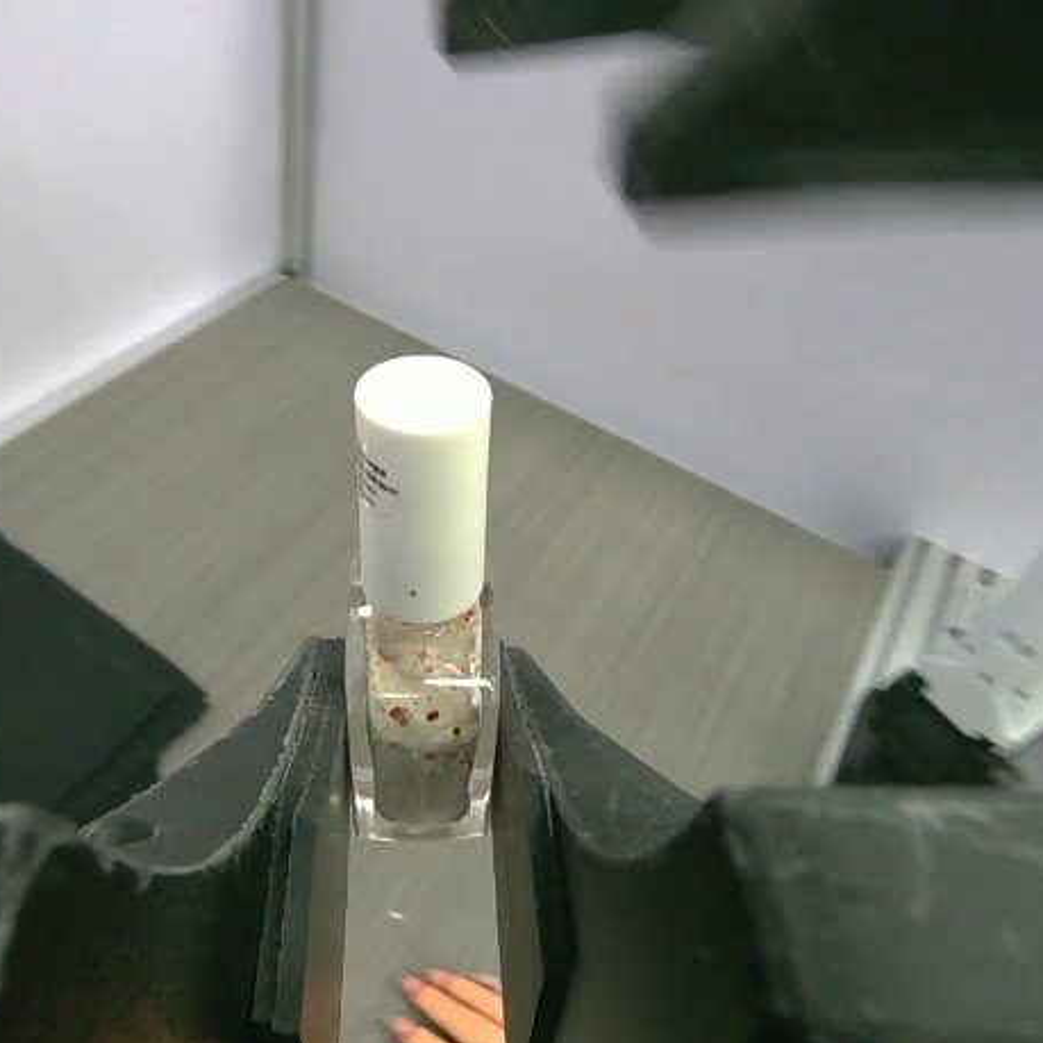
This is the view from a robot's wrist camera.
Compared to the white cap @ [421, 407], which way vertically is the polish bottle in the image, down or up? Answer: Down.
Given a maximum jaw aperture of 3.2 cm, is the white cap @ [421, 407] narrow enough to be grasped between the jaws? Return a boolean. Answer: True
